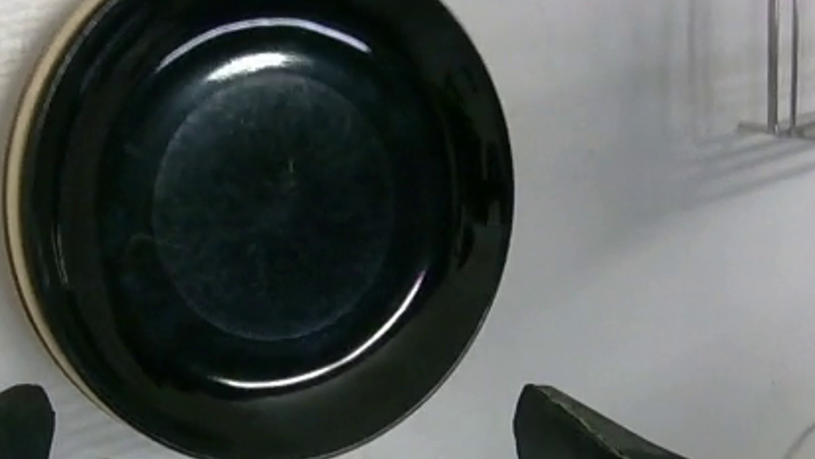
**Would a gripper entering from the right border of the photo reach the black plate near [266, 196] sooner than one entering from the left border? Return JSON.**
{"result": "no"}

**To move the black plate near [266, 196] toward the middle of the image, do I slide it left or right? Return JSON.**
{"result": "right"}

